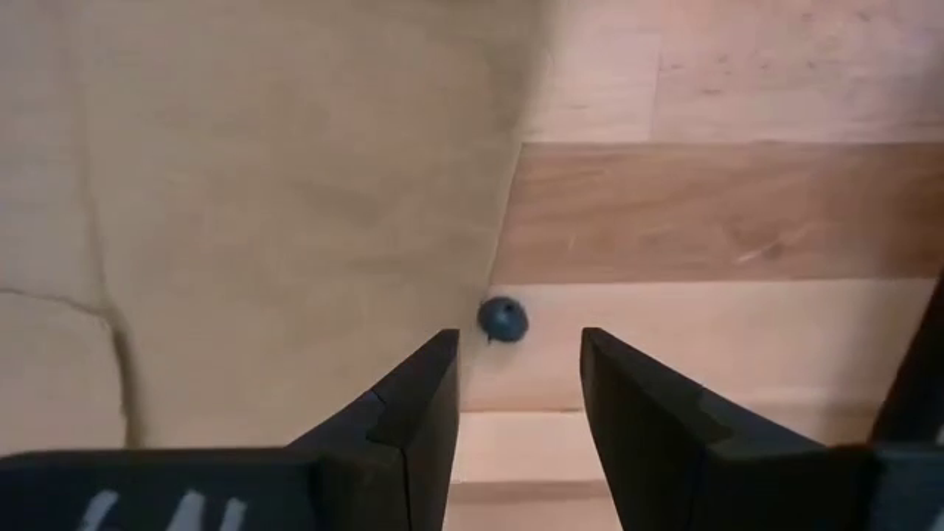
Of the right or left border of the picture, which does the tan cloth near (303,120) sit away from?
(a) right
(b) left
a

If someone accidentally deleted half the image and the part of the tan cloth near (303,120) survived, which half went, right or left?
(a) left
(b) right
b

